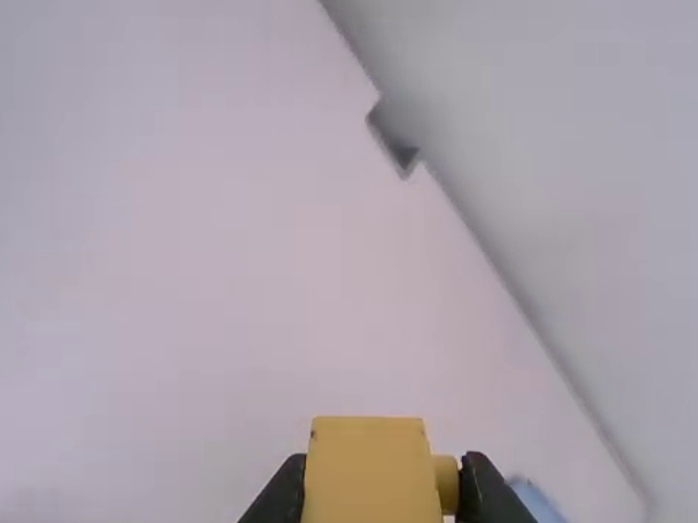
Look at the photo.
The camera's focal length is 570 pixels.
Depth comparison of the yellow block @ column 367, row 522 and the point at column 536, row 222: the farther is the point at column 536, row 222.
In the real scene, the point at column 165, row 96 and the yellow block @ column 367, row 522 are separated by 0.317 metres, point to point.
Relative to the camera, the point at column 165, row 96 sits at a depth of 0.341 metres.
The point at column 255, row 93 is at a depth of 0.385 metres.
The estimated depth of the point at column 165, row 318 from the camera is 0.340 metres.
Measured from the camera, the point at column 515, row 174 is 0.493 metres away.
